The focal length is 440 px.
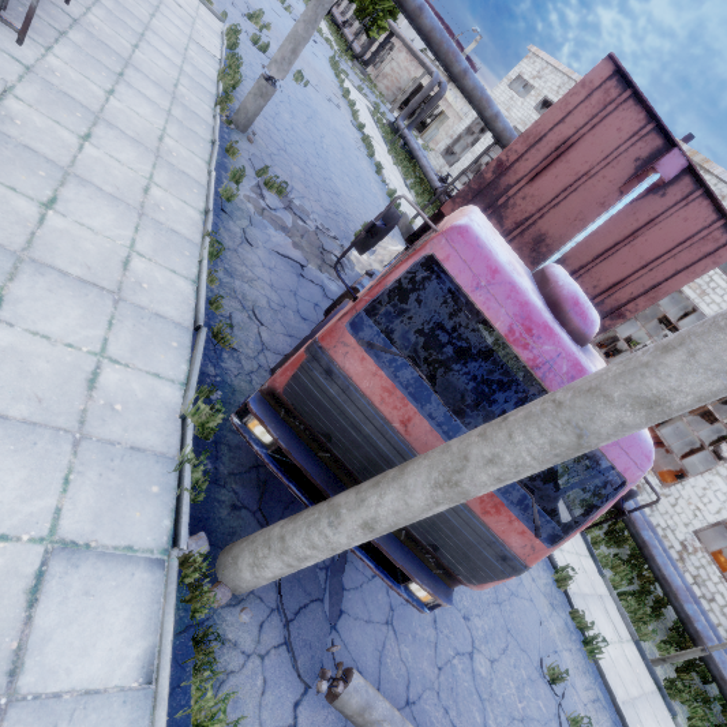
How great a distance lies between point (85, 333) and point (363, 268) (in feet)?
27.4

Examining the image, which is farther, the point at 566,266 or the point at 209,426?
the point at 566,266

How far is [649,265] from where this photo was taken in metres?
6.13

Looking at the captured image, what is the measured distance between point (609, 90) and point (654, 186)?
132 centimetres

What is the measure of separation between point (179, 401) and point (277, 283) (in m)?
3.86

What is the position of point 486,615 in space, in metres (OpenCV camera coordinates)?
(1.99, 4.09, 7.13)

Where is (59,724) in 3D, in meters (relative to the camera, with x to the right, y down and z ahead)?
(-2.05, 2.43, 2.95)

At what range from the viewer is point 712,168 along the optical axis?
20.0 metres

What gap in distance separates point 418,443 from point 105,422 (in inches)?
123

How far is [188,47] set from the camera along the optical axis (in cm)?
1245

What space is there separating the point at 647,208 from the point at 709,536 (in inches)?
721

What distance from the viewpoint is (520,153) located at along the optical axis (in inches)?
236

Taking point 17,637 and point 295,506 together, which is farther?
point 295,506

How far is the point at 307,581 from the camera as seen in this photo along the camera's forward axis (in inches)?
197

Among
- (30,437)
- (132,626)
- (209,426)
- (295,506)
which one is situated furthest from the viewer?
(295,506)

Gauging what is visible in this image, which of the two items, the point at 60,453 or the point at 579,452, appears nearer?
the point at 579,452

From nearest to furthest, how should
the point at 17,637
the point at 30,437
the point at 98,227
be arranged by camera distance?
the point at 17,637
the point at 30,437
the point at 98,227

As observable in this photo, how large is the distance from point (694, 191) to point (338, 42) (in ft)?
172

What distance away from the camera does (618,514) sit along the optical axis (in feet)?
14.1

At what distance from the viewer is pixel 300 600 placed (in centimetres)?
477

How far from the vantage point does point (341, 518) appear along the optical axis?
134 inches

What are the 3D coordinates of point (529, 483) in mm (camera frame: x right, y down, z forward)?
(1903, 1371, 5017)

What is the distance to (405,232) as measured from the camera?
17730mm
